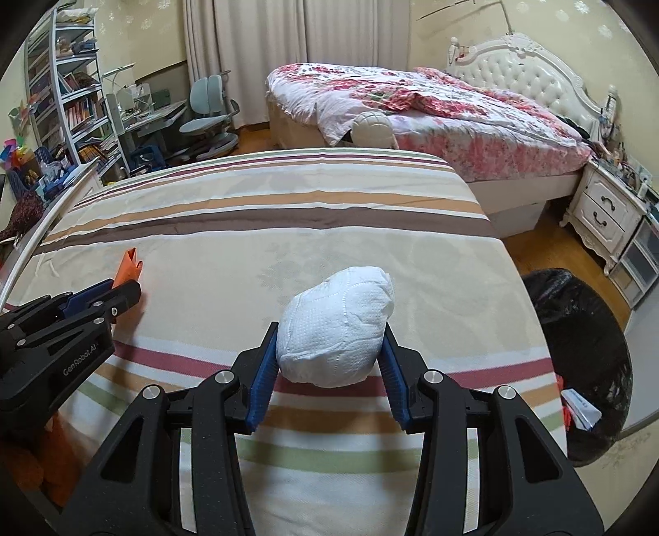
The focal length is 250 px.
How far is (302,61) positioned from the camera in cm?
201.1

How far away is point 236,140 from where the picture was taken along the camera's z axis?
2048 mm

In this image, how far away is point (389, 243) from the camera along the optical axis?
0.199 meters

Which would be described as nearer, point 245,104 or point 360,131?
point 360,131

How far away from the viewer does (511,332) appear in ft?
0.456

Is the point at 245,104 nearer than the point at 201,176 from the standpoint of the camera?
No

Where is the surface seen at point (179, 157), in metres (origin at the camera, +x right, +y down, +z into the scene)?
(-1.476, -1.062, 1.996)

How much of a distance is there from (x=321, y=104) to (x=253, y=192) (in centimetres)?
47.3

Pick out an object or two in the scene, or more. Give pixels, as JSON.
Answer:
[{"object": "black-lined trash bin", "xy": [593, 330]}]

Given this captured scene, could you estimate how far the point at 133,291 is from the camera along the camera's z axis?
0.459 feet

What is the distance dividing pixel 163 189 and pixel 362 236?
30.2 cm

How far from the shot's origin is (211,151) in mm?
1928

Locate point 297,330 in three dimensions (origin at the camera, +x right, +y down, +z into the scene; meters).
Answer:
(-0.012, 0.024, 0.095)

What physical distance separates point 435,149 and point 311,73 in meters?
1.383

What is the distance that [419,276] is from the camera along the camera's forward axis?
0.575 ft

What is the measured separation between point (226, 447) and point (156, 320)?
0.489 ft

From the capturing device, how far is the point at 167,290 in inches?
6.79

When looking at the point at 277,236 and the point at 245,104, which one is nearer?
the point at 277,236
